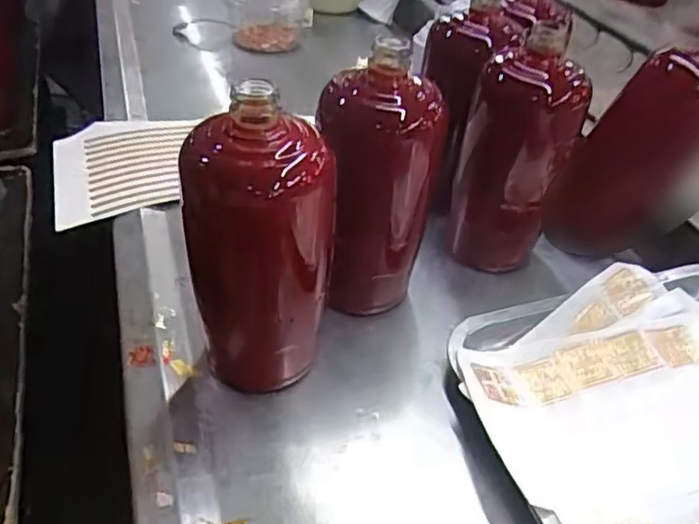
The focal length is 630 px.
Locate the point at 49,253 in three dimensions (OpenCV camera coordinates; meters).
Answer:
(-0.505, -0.015, 1.064)

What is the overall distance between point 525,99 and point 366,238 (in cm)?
15.8

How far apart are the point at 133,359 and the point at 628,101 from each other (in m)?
0.447

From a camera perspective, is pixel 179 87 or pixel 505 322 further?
pixel 179 87

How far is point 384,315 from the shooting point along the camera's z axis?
1.592ft

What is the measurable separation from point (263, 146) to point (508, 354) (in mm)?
233

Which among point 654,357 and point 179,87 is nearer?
point 654,357

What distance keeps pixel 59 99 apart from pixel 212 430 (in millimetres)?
1519

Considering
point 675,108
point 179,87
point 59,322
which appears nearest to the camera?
point 675,108

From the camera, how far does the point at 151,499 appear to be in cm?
34.2

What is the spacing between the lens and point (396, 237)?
0.431 metres

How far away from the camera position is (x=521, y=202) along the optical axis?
50.5cm

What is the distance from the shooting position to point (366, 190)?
41.4 centimetres

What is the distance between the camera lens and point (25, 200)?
86.3 cm

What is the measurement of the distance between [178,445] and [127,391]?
5.6 cm

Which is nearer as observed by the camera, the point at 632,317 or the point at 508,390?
the point at 508,390

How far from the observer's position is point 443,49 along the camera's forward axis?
55.4cm

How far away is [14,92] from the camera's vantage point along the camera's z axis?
93.5 cm

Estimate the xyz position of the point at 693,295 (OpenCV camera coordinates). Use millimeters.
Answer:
(267, 26, 490)

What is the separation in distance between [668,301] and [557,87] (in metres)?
0.186

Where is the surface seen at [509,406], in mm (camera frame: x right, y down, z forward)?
(102, 92, 402)

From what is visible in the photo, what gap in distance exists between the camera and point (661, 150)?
53.9 cm

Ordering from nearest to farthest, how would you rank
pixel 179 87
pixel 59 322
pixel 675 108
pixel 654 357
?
pixel 654 357, pixel 675 108, pixel 179 87, pixel 59 322
